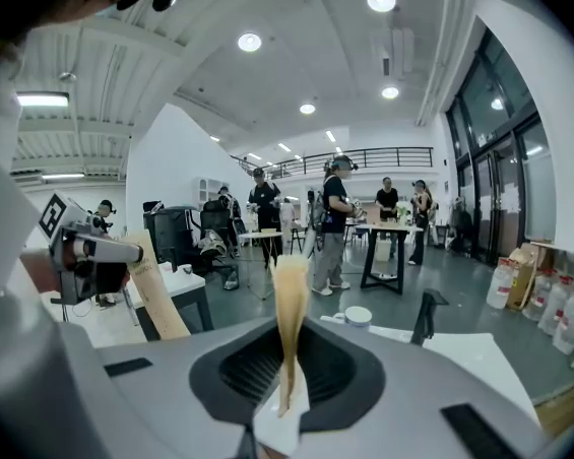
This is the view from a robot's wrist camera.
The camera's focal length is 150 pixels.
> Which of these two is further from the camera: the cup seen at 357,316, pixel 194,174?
Pixel 194,174
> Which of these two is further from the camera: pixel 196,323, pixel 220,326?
Pixel 220,326
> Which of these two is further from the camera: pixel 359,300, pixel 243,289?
Pixel 243,289
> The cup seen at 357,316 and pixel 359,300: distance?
1.29 meters
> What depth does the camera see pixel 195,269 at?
2.07 meters
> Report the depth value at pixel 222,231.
2.27 meters
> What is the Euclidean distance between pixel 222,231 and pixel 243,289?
0.98 meters
